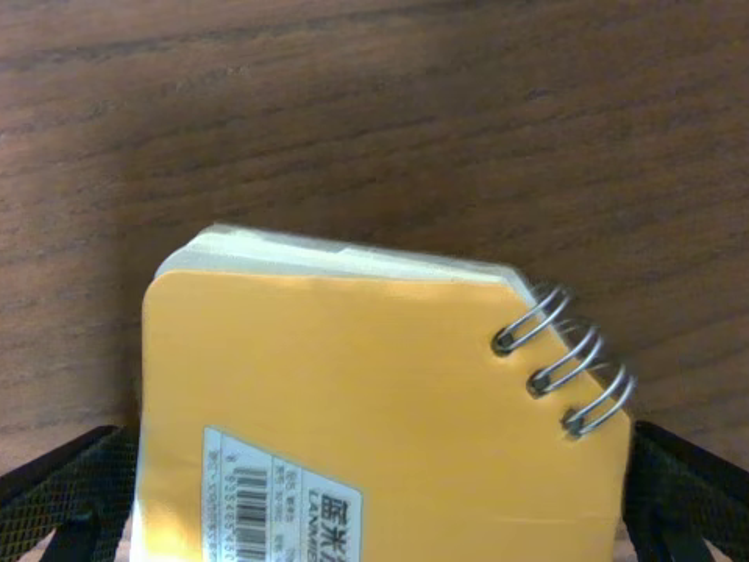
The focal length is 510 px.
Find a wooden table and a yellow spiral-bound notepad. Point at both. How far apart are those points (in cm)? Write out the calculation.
Wooden table: at (344, 108), depth ~ 9.2 cm
Yellow spiral-bound notepad: at (362, 408), depth ~ 7.7 cm
Difference in the image plane ~ 5.1 cm
Depth difference = 9.2 - 7.7 = 1.5 cm
Distance = sqrt(difference in the image plane**2 + depth difference**2) = sqrt(5.1**2 + 1.5**2) = 5.3 cm
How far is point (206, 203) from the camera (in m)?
0.09
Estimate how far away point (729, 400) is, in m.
0.10
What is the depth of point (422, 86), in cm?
9.1
